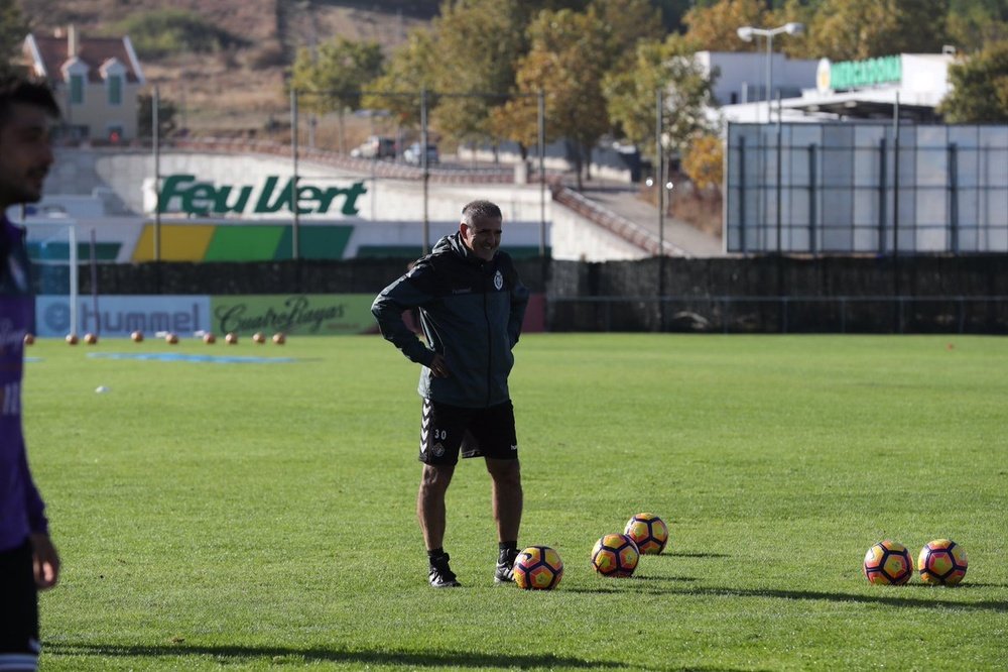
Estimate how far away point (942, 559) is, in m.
10.062
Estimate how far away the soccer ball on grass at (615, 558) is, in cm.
1049.2
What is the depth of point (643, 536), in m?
11.516
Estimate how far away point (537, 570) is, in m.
9.969
